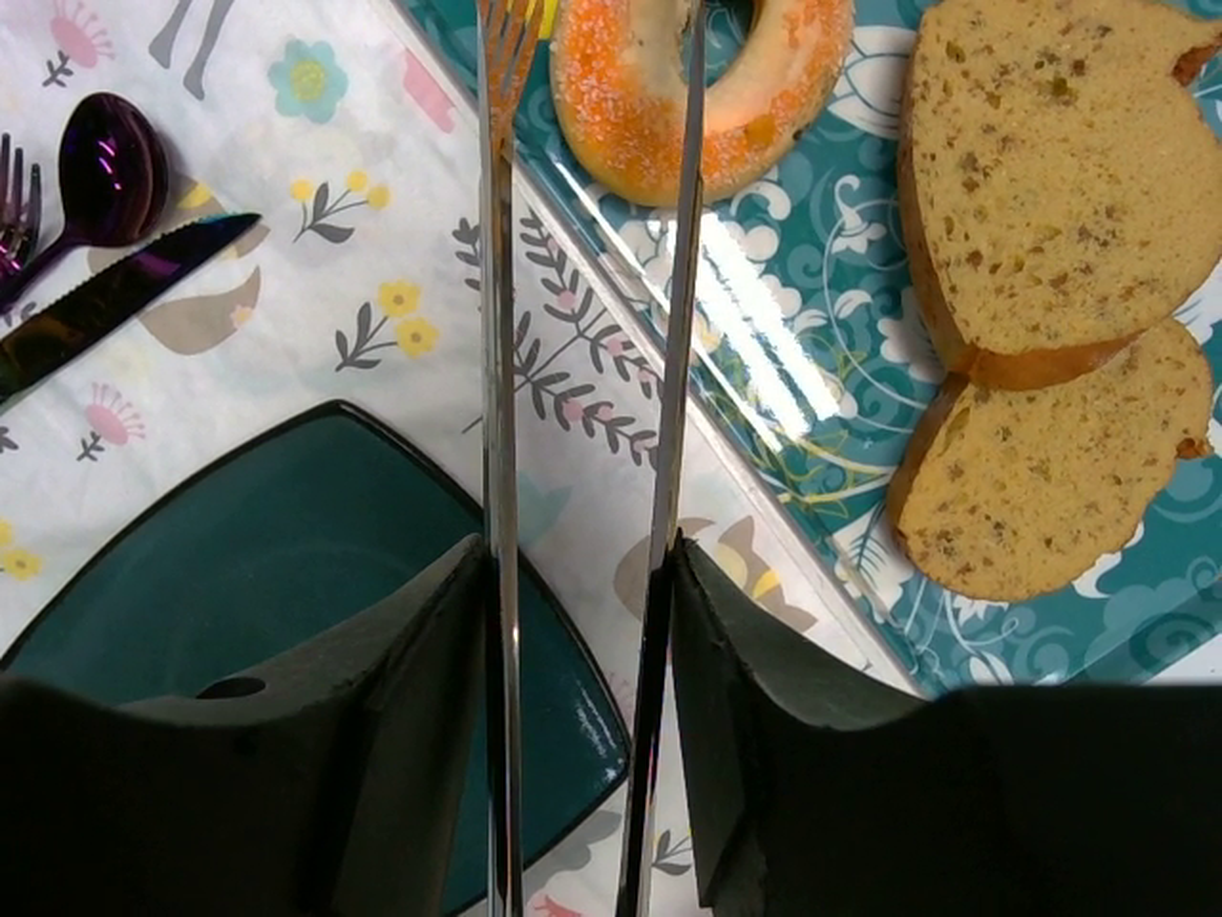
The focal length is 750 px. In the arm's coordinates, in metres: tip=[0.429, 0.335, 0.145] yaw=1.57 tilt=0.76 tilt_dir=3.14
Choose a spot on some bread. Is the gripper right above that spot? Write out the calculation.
Bread: at (1062, 157)
Spot straight below the gripper: (592, 473)
Offset right in the picture ≈ 0.136 m
Offset up in the picture ≈ 0.100 m
Picture right, in the arm's axes = (cos(yaw), sin(yaw)) = (cos(1.57), sin(1.57)) = (0.001, 1.000)
Picture up, in the arm's axes = (-sin(yaw), cos(yaw)) = (-1.000, 0.001)
Move = offset right * picture right + offset up * picture up = 0.136 * (0.001, 1.000) + 0.100 * (-1.000, 0.001) = (-0.100, 0.136) m
New position = tip + move = (0.429, 0.335) + (-0.100, 0.136) = (0.329, 0.471) m
Distance to move = sqrt((-0.100)^2 + 0.136^2) = 0.169 m
Lined up (within 0.02 m)? 0.169 >= 0.02, so no
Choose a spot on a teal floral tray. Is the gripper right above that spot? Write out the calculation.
Teal floral tray: at (816, 373)
Spot straight below the gripper: (592, 473)
Offset right in the picture ≈ 0.078 m
Offset up in the picture ≈ 0.037 m
Picture right, in the arm's axes = (cos(yaw), sin(yaw)) = (cos(1.57), sin(1.57)) = (0.001, 1.000)
Picture up, in the arm's axes = (-sin(yaw), cos(yaw)) = (-1.000, 0.001)
Move = offset right * picture right + offset up * picture up = 0.078 * (0.001, 1.000) + 0.037 * (-1.000, 0.001) = (-0.037, 0.078) m
New position = tip + move = (0.429, 0.335) + (-0.037, 0.078) = (0.392, 0.413) m
Distance to move = sqrt((-0.037)^2 + 0.078^2) = 0.086 m
Lined up (within 0.02 m)? 0.086 >= 0.02, so no
